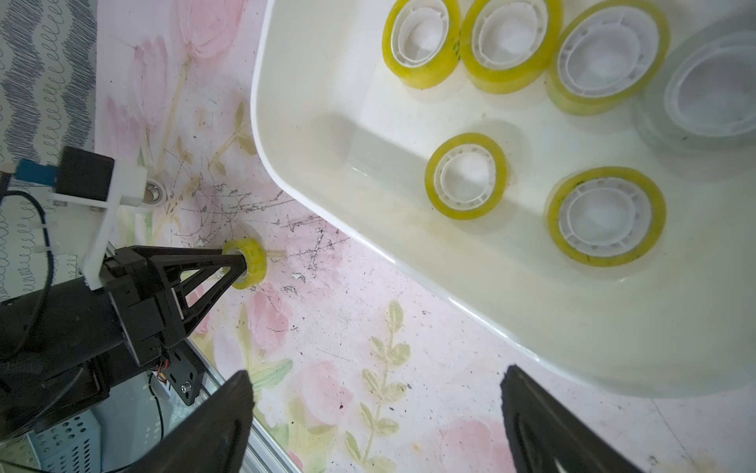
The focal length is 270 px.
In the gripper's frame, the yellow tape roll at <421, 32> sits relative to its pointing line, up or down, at 11.9 cm up.
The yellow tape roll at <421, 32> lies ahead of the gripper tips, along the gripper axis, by 14.6 cm.
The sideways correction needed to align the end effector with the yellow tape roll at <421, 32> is 2.9 cm to the right.
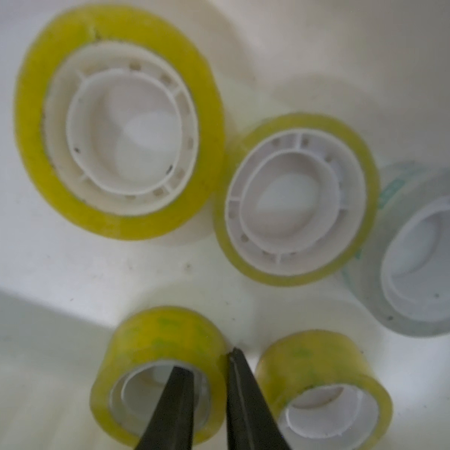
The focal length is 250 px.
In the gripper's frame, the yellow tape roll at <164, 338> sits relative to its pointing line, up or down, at 2.1 cm up.
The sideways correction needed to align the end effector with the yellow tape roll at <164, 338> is 1.4 cm to the left.
